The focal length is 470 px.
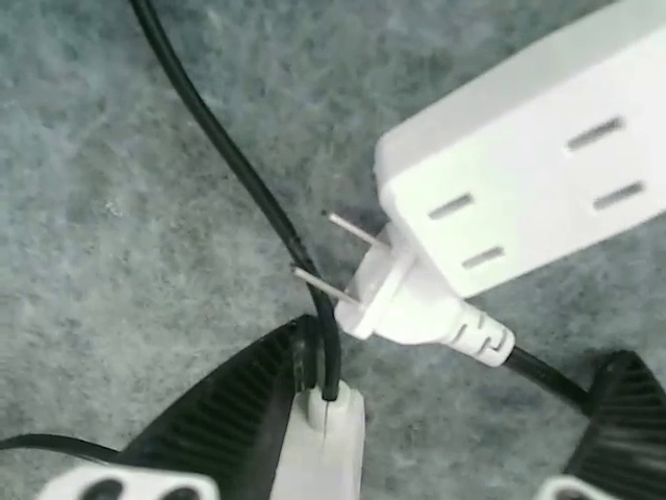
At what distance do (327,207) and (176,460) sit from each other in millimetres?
56

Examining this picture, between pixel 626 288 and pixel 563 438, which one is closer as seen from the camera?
pixel 626 288

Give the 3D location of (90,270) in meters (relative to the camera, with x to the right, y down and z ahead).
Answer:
(-0.063, 0.005, 0.116)

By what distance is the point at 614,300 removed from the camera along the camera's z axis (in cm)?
10.5

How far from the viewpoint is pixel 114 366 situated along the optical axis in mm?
132

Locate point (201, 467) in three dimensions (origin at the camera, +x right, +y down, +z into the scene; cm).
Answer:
(-2.4, 3.7, 8.1)

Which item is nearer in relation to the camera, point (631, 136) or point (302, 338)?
point (631, 136)

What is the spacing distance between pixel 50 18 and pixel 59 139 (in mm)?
24

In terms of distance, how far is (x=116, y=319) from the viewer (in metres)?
0.123

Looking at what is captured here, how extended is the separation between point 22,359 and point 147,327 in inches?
1.72

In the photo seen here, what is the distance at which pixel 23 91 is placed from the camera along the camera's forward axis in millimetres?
96

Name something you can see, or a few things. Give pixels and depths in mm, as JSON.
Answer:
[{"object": "socket block", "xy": [531, 189], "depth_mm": 73}]

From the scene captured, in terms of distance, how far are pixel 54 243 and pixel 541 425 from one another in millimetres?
132

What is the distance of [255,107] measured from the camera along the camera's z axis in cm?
9.3

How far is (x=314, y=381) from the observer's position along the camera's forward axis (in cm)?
11.9

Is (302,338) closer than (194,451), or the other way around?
(194,451)

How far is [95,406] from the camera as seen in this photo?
0.141m

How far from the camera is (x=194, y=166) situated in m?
0.100
